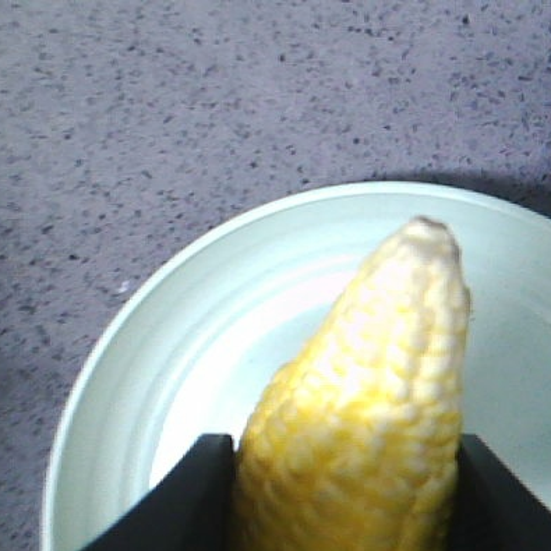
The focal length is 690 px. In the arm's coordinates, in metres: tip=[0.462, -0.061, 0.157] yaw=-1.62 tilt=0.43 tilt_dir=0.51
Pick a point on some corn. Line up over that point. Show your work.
Corn: pixel (346, 459)
Spot straight below the gripper: (349, 483)
Gap right in the picture ≈ 0.005 m
Gap up in the picture ≈ 0.009 m
Picture right, in the arm's axes = (cos(yaw), sin(yaw)) = (cos(-1.62), sin(-1.62)) = (-0.049, -0.999)
Picture up, in the arm's axes = (-sin(yaw), cos(yaw)) = (0.999, -0.049)
Move = gap right × picture right + gap up × picture up = 0.005 × (-0.049, -0.999) + 0.009 × (0.999, -0.049) = (0.009, -0.005) m
Target = tip + move = (0.462, -0.061) + (0.009, -0.005) = (0.471, -0.066) m
Distance to move = √(0.009² + (-0.005)²) = 0.010 m
Lined up to begin with (within 0.02 m)? 0.010 < 0.02, so yes
